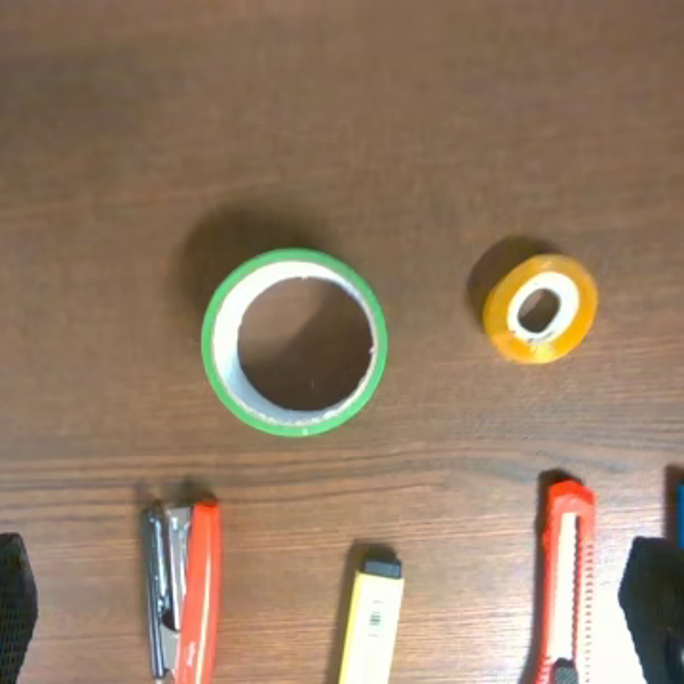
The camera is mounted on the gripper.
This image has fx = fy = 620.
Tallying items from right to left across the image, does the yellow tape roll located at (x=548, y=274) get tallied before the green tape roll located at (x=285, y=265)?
Yes
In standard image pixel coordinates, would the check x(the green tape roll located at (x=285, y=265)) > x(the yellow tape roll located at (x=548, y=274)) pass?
No
